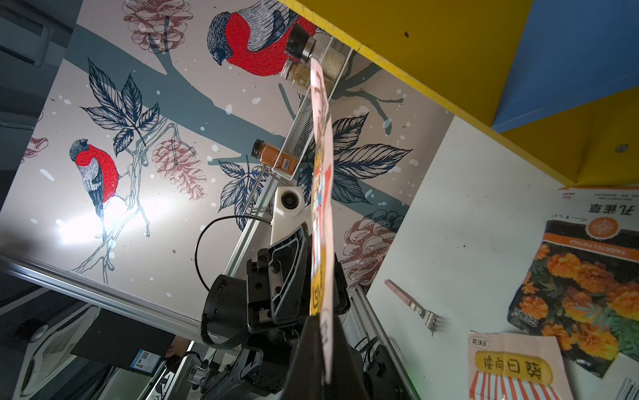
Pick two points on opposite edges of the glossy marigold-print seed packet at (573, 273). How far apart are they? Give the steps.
Actual span ≈ 17.8 cm
Endpoints: (573, 188), (573, 359)
Span in the image = 359 − 188 = 171 px
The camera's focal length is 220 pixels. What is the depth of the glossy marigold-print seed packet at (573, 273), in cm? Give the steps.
Distance = focal length × actual span ÷ span in the image = 220 × 17.8 ÷ 171 = 22.9 cm
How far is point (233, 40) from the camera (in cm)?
57.7
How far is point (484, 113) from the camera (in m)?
0.248
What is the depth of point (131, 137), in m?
0.583
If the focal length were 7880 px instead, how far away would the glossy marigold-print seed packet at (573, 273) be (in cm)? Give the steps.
Distance = focal length × actual span ÷ span in the image = 7880 × 17.8 ÷ 171 = 820.3 cm
